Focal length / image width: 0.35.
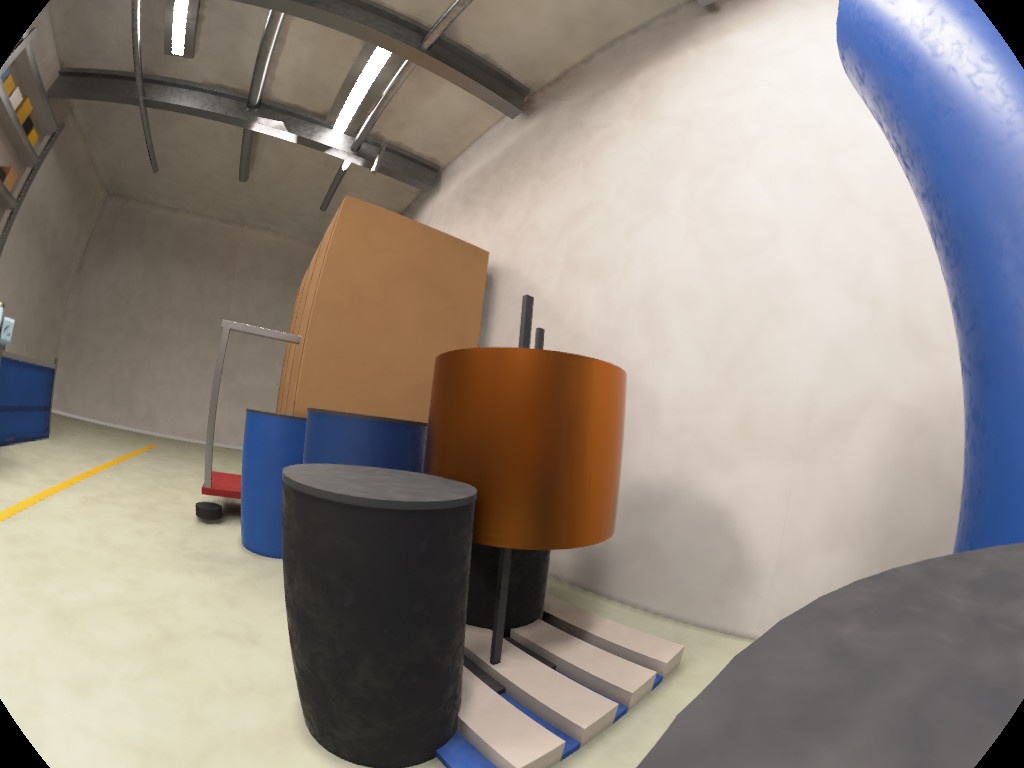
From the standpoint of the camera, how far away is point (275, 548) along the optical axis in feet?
5.007

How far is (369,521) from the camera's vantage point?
1.785ft

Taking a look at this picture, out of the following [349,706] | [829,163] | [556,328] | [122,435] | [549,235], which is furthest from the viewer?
[122,435]

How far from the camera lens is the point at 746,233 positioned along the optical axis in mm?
1364

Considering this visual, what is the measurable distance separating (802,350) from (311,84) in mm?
4974

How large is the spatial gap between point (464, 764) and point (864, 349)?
1829 mm

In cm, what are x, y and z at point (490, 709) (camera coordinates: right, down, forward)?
(-5.6, 84.2, 66.9)

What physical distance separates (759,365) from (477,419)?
1205mm

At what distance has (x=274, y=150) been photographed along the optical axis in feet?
11.929

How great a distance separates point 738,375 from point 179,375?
7859 millimetres

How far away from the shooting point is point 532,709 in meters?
0.725

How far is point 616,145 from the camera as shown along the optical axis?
2.067 m

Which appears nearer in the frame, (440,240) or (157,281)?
(440,240)

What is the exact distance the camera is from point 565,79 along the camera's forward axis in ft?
8.687

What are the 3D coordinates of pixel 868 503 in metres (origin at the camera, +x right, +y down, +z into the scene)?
(1.319, 0.442, 0.821)

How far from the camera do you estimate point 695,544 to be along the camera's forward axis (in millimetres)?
1356

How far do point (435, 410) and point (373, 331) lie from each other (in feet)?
4.645

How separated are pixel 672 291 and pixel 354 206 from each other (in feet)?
6.798

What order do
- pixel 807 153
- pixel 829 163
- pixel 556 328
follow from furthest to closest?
pixel 556 328 → pixel 807 153 → pixel 829 163

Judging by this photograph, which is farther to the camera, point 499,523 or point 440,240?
point 440,240

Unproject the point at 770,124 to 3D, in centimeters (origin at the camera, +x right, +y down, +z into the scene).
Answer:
(137.4, -138.0, 122.0)

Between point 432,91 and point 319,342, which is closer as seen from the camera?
point 319,342

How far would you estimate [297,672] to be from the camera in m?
0.523
